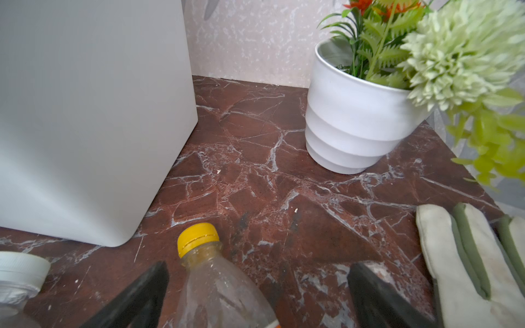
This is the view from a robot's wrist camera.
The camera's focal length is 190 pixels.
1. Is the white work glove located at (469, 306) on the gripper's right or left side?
Looks like right.
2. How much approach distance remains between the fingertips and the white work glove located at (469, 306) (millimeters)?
About 19 mm along the axis.
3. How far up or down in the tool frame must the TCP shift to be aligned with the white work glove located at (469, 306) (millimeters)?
Move 69 mm down.
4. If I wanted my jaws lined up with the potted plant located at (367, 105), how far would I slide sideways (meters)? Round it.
Roughly 0.10 m to the right.
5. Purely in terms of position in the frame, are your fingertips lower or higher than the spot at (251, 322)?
The fingertips are higher in the frame.
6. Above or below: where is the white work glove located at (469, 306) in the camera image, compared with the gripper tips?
The white work glove located at (469, 306) appears below the gripper tips in the camera image.
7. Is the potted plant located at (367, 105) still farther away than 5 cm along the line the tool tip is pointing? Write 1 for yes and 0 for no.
1
